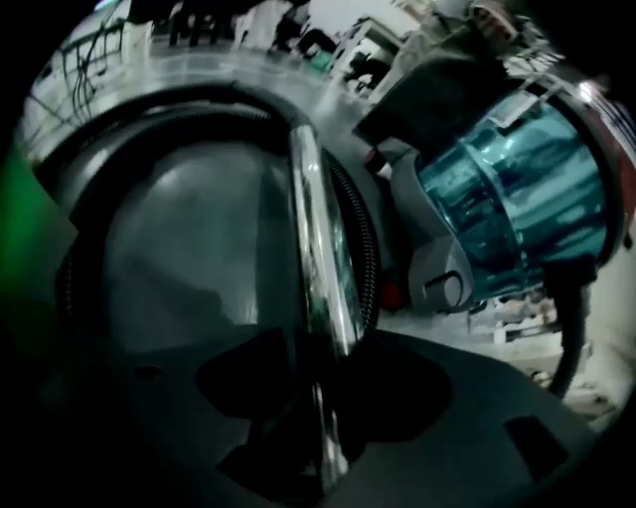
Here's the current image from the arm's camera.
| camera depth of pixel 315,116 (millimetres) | 325 |
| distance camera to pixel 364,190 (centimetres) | 28.7 |
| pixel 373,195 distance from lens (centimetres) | 29.3 |
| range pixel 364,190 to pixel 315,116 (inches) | 10.8 |
